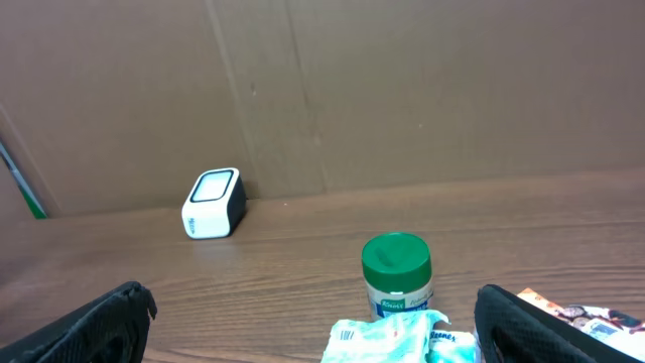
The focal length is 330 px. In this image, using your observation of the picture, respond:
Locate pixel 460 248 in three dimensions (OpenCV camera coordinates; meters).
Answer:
(0.185, 0.090, 0.428)

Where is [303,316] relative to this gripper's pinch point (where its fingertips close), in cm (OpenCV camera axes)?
(-1.8, 12.1, 27.9)

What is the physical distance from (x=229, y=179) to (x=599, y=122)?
631 millimetres

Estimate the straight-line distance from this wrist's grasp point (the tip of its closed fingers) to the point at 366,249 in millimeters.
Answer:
239

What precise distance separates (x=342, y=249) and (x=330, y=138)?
0.233 meters

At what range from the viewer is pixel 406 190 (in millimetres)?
611

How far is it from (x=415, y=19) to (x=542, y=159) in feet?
1.055

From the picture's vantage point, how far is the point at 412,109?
1.869 ft

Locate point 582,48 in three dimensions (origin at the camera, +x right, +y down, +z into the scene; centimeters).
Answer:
(39.2, -19.6, 48.4)

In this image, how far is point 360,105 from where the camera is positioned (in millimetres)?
586

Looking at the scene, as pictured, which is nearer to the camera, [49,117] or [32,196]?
[49,117]

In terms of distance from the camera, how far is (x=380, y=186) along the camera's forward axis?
2.110 ft

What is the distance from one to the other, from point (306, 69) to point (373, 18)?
0.138 metres

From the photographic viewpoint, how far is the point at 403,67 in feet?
1.787

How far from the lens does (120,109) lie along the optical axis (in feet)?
2.307

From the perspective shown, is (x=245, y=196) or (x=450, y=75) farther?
(x=245, y=196)

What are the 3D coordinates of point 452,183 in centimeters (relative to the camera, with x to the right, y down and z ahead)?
(24.4, 0.5, 60.0)

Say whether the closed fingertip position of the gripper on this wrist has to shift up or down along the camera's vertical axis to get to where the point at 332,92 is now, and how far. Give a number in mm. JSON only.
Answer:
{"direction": "up", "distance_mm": 192}

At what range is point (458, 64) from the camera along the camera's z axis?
0.526 meters

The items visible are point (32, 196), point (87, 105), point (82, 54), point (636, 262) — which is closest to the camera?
point (636, 262)

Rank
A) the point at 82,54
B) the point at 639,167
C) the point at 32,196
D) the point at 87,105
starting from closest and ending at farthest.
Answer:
the point at 639,167
the point at 82,54
the point at 87,105
the point at 32,196

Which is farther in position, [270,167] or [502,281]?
[270,167]

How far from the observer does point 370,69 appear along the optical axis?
1.826ft

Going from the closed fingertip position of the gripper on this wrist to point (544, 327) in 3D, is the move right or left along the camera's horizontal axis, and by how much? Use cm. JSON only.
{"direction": "right", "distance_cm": 4.7}

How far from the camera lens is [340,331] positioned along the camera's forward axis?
0.321m

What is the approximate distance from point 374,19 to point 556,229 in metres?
0.405

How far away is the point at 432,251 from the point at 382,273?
0.167 m
